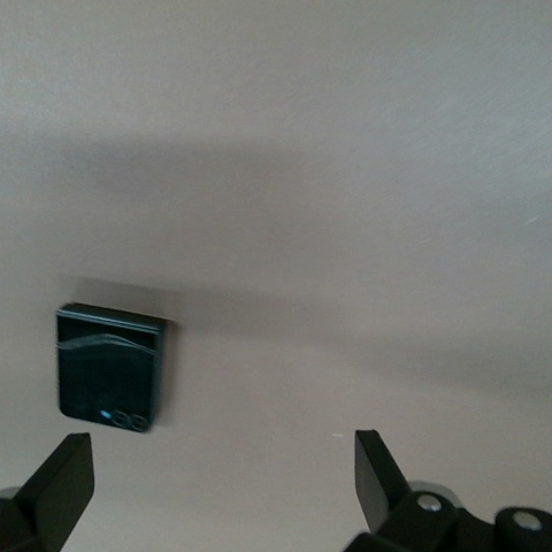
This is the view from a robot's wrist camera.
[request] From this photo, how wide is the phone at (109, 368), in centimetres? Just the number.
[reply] 7.2
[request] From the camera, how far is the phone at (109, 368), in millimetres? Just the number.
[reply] 298
